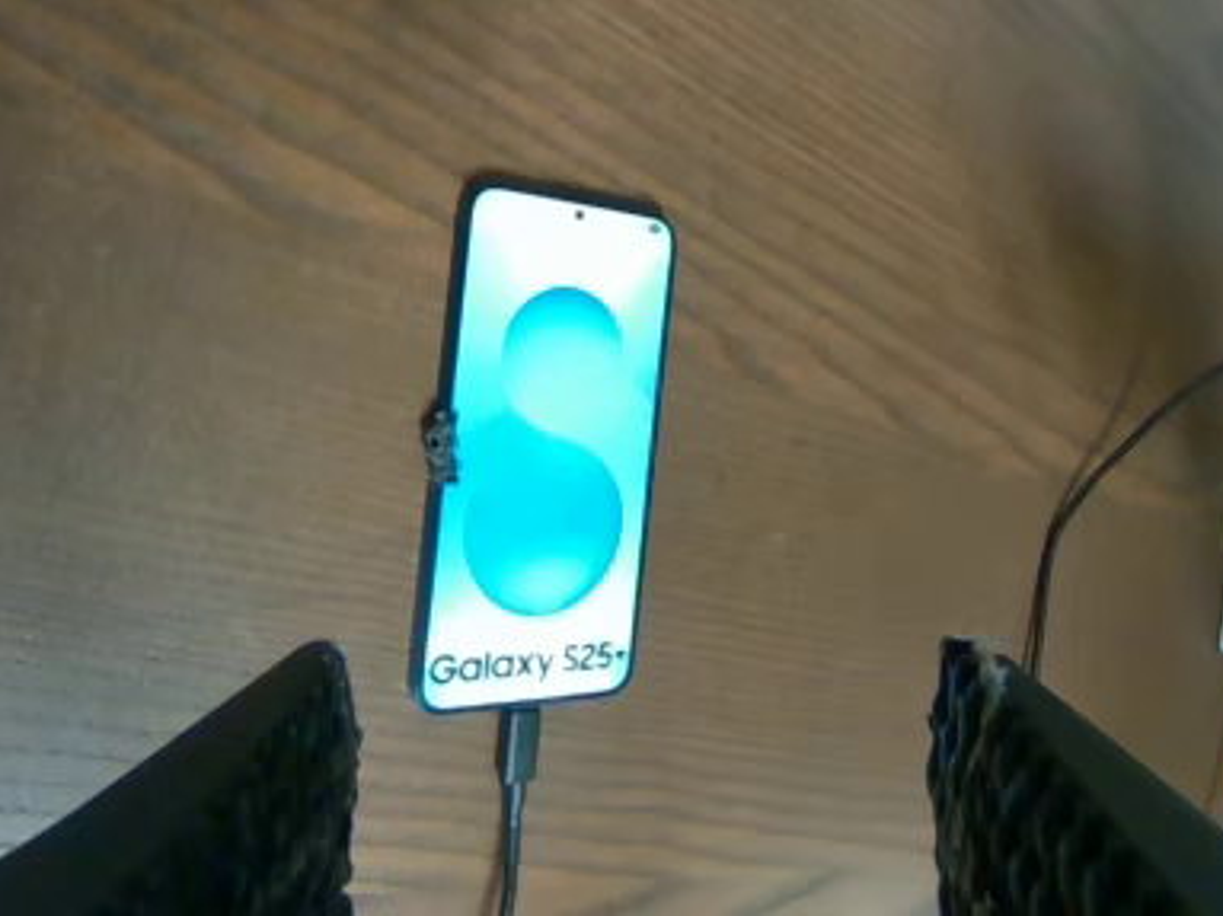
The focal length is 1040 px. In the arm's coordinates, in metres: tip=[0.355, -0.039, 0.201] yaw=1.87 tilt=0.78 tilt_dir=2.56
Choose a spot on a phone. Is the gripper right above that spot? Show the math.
Phone: pixel (566, 250)
Going straight down, the gripper lands at: (156, 473)
Gap right in the picture ≈ 0.114 m
Gap up in the picture ≈ 0.063 m
Picture right, in the arm's axes = (cos(yaw), sin(yaw)) = (cos(1.87), sin(1.87)) = (-0.295, 0.956)
Picture up, in the arm's axes = (-sin(yaw), cos(yaw)) = (-0.956, -0.295)
Move = gap right * picture right + gap up * picture up = 0.114 * (-0.295, 0.956) + 0.063 * (-0.956, -0.295) = (-0.094, 0.090) m
New position = tip + move = (0.355, -0.039) + (-0.094, 0.090) = (0.261, 0.051) m
Length of the move = sqrt((-0.094)^2 + 0.090^2) = 0.130 m
Lined up (within 0.02 m)? 0.130 >= 0.02, so no
